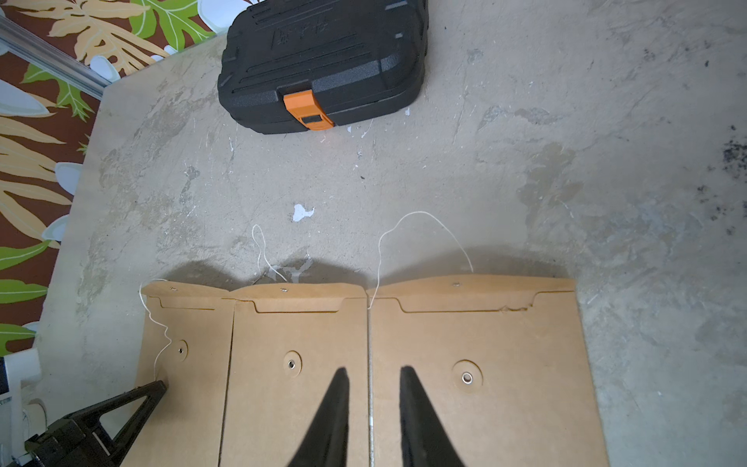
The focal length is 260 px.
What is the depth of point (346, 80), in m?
0.26
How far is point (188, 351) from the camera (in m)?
0.34
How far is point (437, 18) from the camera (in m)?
0.31
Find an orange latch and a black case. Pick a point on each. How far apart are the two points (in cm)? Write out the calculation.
Orange latch: pixel (302, 104), depth: about 28.4 cm
Black case: pixel (346, 49), depth: about 25.7 cm
Offset in the image plane: about 6.3 cm
Depth offset = 28.4 - 25.7 = 2.7 cm
Straight-line distance = sqrt(offset in the image plane^2 + depth offset^2) = sqrt(6.3^2 + 2.7^2) = 6.9 cm
